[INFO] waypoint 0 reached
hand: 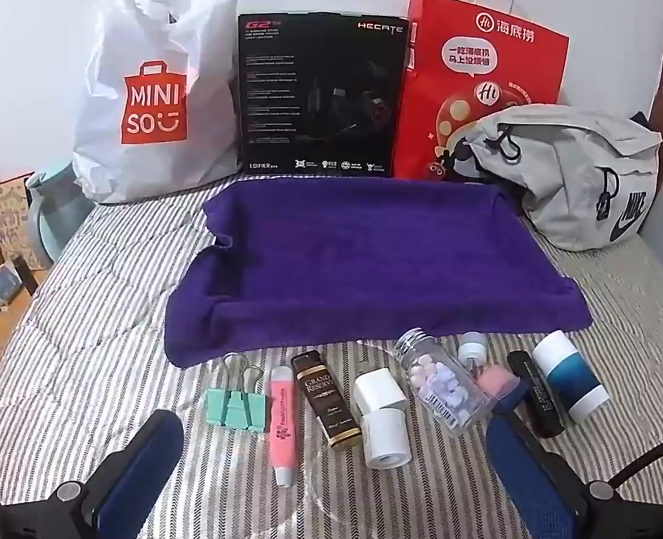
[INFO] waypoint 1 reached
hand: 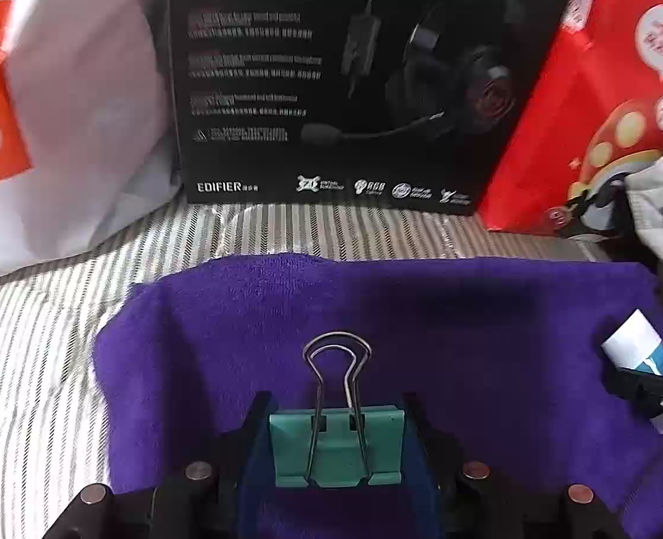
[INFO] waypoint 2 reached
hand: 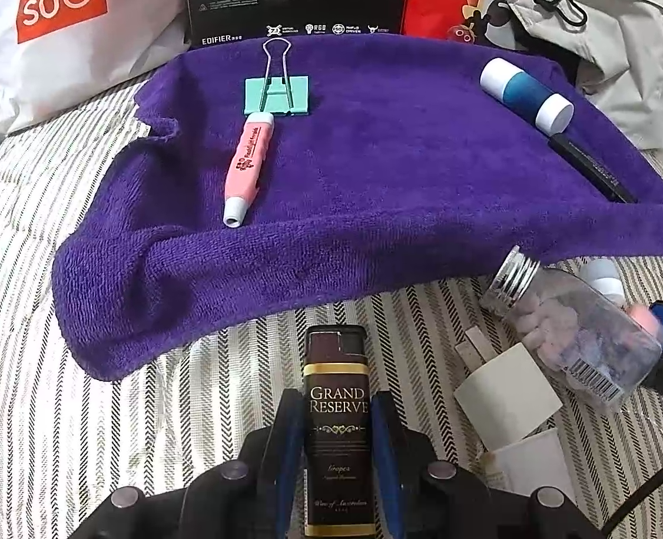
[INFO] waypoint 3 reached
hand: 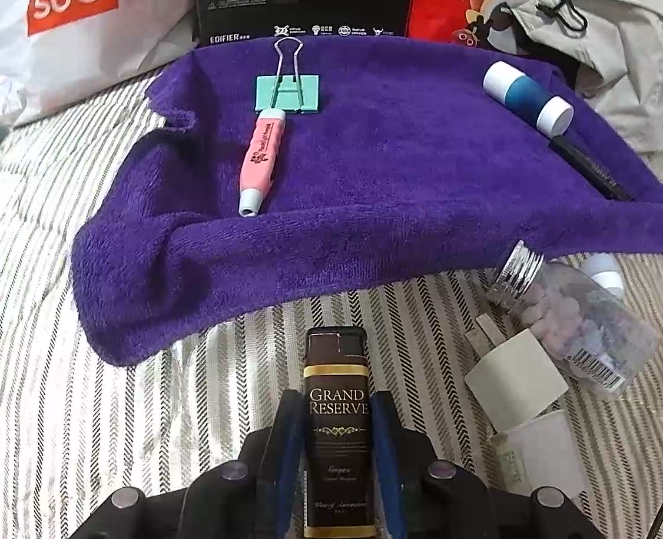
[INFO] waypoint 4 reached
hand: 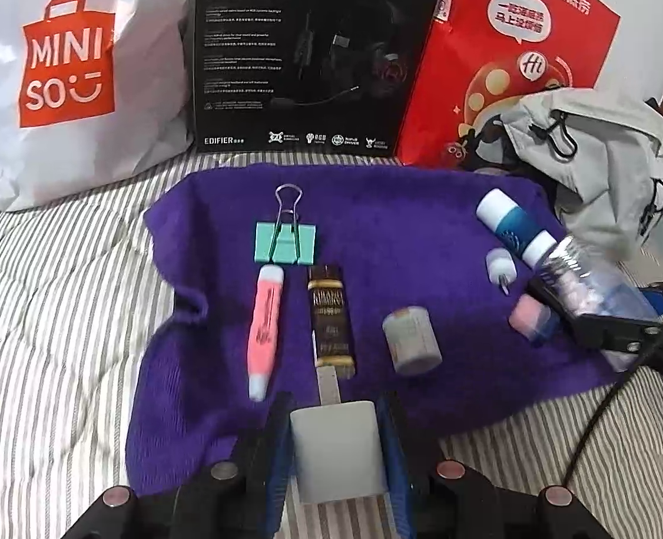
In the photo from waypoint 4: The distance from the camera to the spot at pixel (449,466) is 7.4cm.
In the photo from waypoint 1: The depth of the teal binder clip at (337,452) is 10.2cm.
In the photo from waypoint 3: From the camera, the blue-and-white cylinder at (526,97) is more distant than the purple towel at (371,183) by 4.8cm.
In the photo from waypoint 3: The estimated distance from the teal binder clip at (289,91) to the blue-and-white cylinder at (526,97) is 18.2cm.
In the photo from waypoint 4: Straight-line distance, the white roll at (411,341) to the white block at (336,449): 11.1cm.
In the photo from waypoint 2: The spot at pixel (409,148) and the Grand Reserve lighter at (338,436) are 16.6cm apart.
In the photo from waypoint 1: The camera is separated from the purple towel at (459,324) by 18.5cm.
